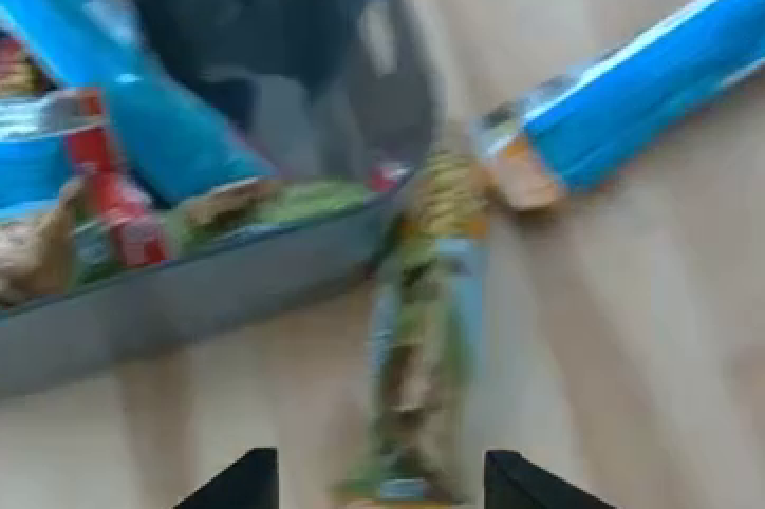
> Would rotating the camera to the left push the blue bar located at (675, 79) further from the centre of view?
yes
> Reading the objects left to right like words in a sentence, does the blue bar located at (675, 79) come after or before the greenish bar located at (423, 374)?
after
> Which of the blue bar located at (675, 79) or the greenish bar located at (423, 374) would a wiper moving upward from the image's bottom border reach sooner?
the greenish bar
